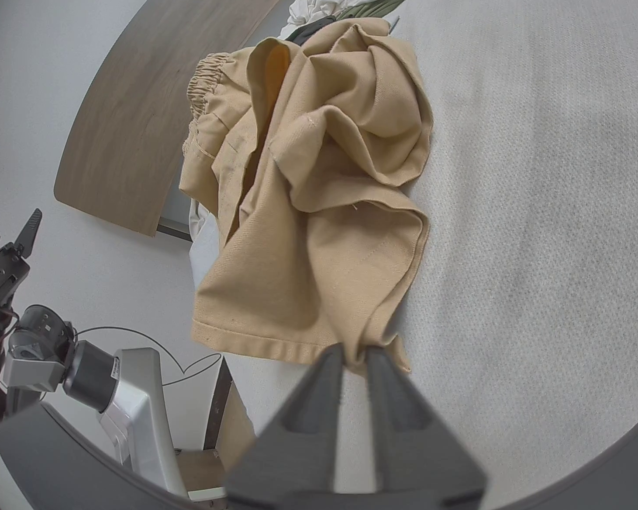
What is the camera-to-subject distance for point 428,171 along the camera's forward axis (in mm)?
106

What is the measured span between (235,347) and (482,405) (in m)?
0.112

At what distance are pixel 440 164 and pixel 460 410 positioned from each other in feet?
0.383

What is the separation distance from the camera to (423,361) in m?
0.090

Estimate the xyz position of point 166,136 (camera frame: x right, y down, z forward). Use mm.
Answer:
(-484, -344, 580)

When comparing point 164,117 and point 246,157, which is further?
point 164,117

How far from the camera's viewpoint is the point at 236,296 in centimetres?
10.7

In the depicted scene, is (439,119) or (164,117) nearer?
(439,119)

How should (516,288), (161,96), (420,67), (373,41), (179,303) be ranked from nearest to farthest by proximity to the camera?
1. (516,288)
2. (373,41)
3. (420,67)
4. (161,96)
5. (179,303)

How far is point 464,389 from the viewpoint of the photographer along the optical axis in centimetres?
7.3

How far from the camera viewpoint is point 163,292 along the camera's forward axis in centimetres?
82.2

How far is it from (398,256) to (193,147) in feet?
0.623

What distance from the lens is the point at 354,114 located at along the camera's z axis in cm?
9.6

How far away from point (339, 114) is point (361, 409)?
5.75 inches

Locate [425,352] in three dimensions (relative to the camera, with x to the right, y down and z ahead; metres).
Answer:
(0.046, 0.044, 0.090)

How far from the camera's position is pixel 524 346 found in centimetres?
6.1

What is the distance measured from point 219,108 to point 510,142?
21.4cm

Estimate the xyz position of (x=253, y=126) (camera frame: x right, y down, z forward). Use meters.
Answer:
(-0.049, -0.090, 0.145)

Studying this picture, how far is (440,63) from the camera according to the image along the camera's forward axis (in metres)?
0.108

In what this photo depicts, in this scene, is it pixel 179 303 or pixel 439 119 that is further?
pixel 179 303

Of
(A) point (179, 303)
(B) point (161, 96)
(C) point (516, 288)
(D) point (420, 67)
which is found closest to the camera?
(C) point (516, 288)

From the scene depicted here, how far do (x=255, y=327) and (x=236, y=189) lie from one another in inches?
3.94

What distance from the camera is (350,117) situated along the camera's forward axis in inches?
3.80
